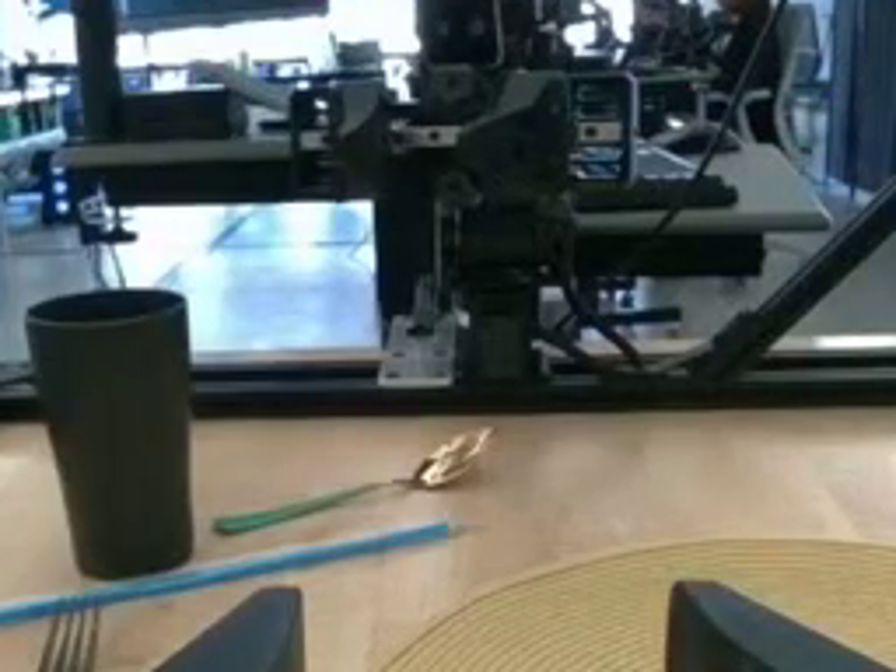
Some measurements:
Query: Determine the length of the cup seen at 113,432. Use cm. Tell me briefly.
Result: In real life, the cup seen at 113,432 is about 14.2cm long.
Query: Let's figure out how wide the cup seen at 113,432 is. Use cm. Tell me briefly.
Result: The cup seen at 113,432 is approximately 6.7cm in width.
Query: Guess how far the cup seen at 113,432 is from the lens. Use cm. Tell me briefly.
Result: The distance from the camera to the cup seen at 113,432 is 52.5cm.
